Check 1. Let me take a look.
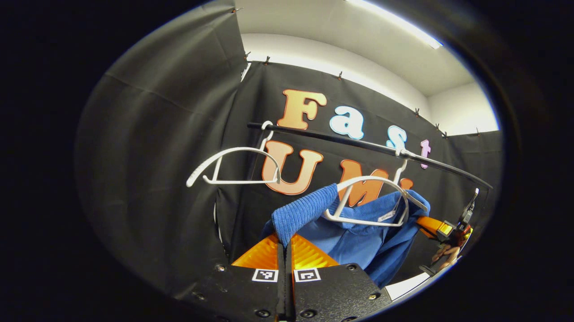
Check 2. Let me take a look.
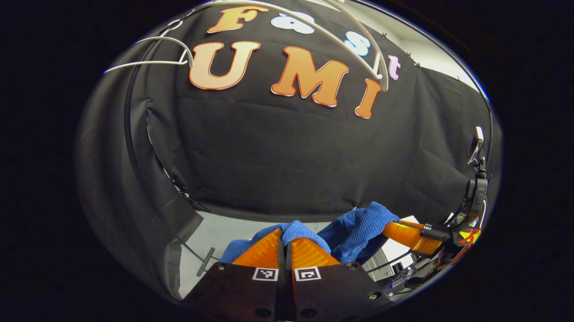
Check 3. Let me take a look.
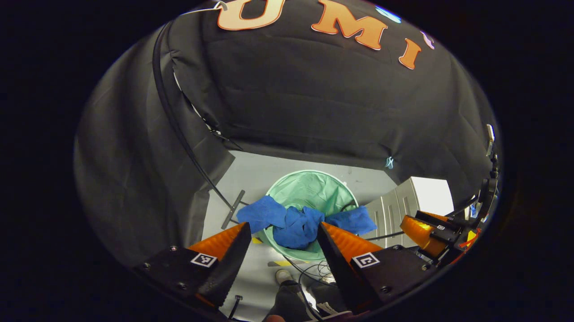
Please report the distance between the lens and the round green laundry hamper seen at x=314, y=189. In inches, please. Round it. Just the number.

27

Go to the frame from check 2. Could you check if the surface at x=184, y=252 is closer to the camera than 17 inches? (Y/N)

N

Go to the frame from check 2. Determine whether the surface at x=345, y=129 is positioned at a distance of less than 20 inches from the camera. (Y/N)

N

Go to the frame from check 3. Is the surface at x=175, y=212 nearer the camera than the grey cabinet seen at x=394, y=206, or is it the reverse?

grey cabinet seen at x=394, y=206

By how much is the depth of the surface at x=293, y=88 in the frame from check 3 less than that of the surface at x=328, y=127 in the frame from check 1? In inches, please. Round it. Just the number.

8

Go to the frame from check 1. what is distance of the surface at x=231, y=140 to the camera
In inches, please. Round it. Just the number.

34

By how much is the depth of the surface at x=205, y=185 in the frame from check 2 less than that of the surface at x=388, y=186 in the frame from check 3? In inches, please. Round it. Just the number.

7

